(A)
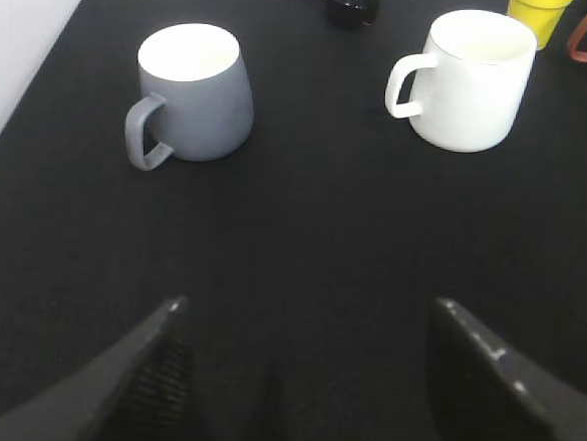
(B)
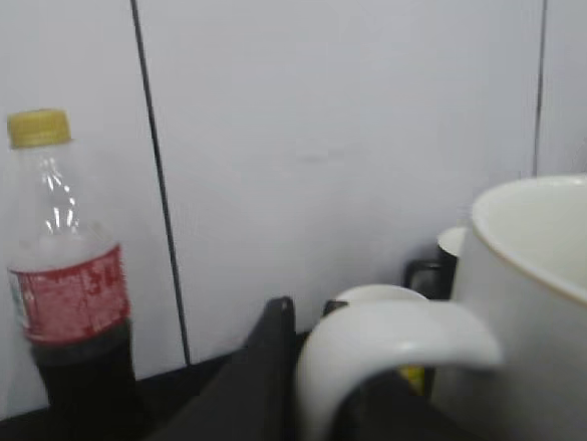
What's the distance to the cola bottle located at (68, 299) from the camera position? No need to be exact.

That's 30 centimetres.

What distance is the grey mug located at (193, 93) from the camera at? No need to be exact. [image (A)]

The grey mug located at (193, 93) sits about 36 centimetres away.

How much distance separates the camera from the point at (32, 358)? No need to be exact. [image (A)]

It's about 30 centimetres away.

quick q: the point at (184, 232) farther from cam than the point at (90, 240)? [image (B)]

yes

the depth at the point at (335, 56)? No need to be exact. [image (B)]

It's 43 centimetres away.

